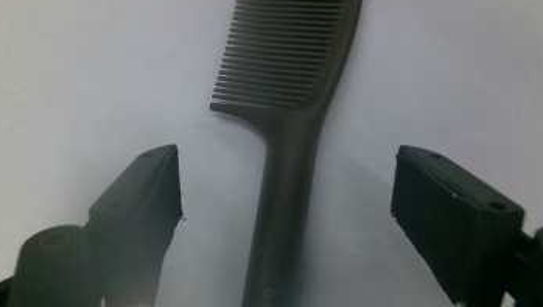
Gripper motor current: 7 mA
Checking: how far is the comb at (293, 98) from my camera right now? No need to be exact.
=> About 13 centimeters.
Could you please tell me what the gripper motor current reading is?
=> The gripper motor current reading is 7 mA.
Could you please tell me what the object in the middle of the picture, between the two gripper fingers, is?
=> It is a dark comb with a handle.
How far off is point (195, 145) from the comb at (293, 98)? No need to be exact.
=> About 5 centimeters.
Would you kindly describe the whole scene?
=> A dark comb lies on a plain, pale surface, with its teeth towards the top of the view and its handle reaching down to the bottom edge. The two black fingers of a gripper are open on either side of the handle.
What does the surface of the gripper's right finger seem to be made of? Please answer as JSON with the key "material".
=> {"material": "plastic"}
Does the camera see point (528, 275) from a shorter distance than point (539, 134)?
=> Yes.
